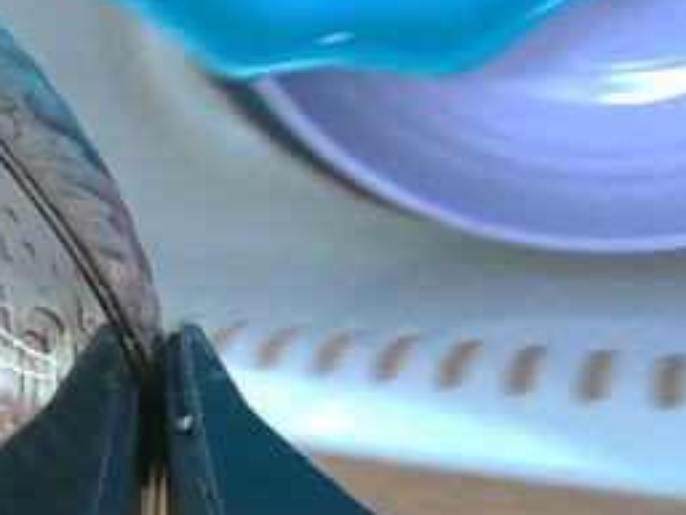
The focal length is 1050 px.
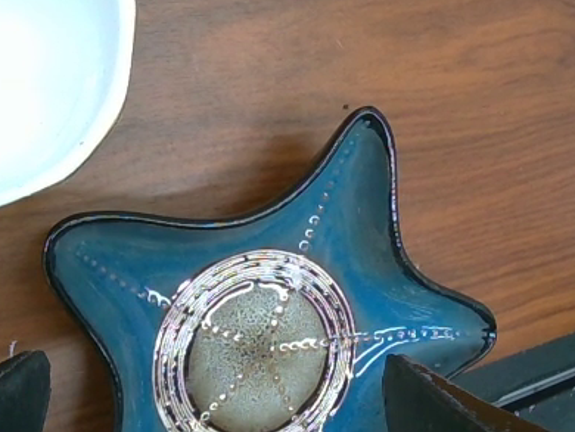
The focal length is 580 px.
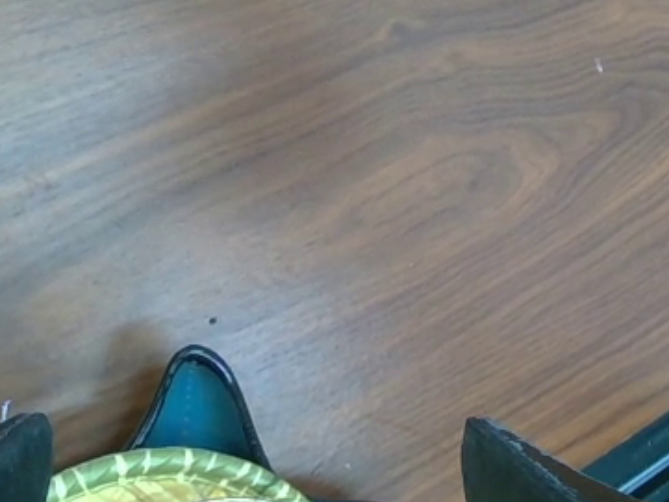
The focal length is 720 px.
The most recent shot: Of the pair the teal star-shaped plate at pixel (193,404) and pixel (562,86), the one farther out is pixel (562,86).
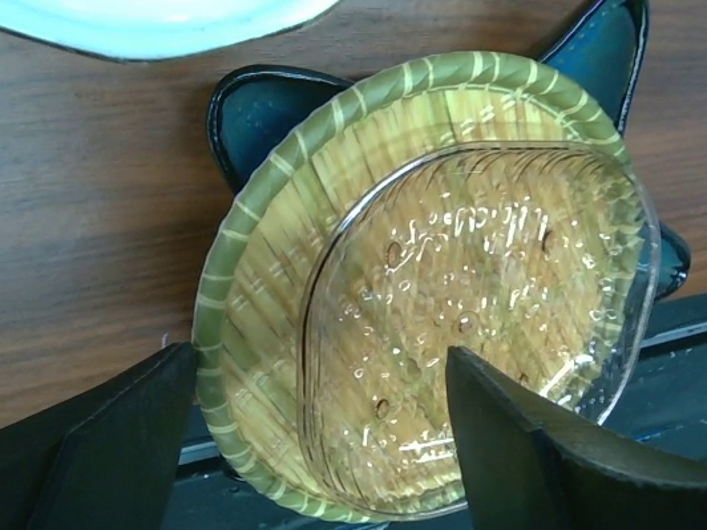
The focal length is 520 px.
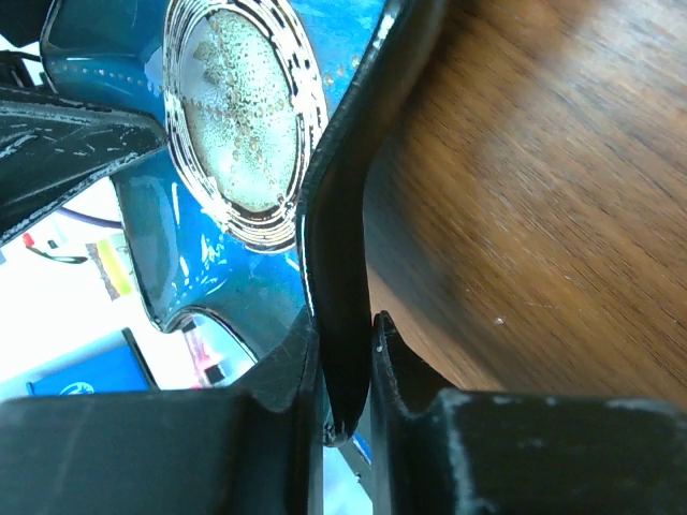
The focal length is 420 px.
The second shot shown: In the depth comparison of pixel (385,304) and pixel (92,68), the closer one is pixel (92,68).
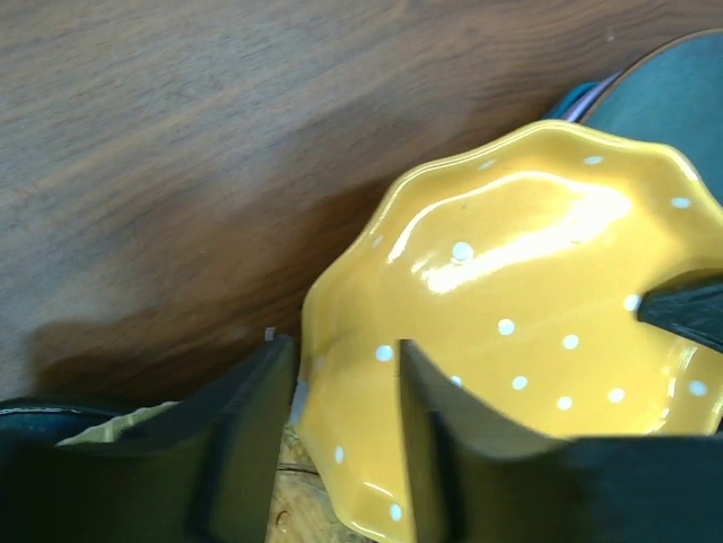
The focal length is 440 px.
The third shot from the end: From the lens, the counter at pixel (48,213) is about 17.0 cm away.
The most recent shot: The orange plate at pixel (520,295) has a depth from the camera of 17.9 cm.
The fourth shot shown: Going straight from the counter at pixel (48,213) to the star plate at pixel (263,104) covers 8.6 cm.
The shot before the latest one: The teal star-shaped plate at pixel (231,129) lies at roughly 17.0 cm from the camera.
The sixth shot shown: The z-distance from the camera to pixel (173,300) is 19.5 cm.
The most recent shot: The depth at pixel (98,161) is 17.2 cm.
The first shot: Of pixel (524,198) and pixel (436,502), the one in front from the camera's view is pixel (524,198).
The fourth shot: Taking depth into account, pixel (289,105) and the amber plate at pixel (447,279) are 8.6 cm apart.
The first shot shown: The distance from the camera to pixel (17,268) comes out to 16.6 cm.
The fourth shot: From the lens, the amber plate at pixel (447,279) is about 19.2 cm away.
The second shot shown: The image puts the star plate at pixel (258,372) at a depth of 26.4 cm.
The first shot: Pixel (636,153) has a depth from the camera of 25.0 cm.
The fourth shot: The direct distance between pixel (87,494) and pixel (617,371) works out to 20.9 cm.
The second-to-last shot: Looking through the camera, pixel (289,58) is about 13.5 cm away.
